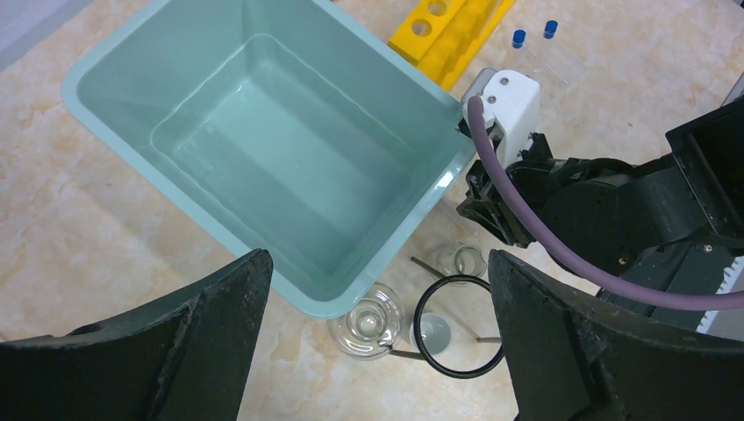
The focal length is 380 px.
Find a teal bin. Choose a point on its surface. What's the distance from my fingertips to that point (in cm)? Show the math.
Where the fingertips would meet: pixel (378, 259), depth ≈ 14.9 cm
Teal bin: pixel (272, 117), depth ≈ 45.1 cm
Forward = object depth - fingertip depth = 45.1 - 14.9 = 30.2 cm
Right of the fingertips ≈ -12.6 cm
Down from the fingertips ≈ -13.0 cm
Straight-line distance = √(forward² + right² + down²) = √(30.2² + (-12.6)² + (-13.0)²) = 35.2 cm
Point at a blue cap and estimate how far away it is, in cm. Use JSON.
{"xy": [551, 25], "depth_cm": 42.2}
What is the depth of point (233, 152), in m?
0.437
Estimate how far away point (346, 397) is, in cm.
40.2
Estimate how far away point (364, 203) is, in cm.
44.1
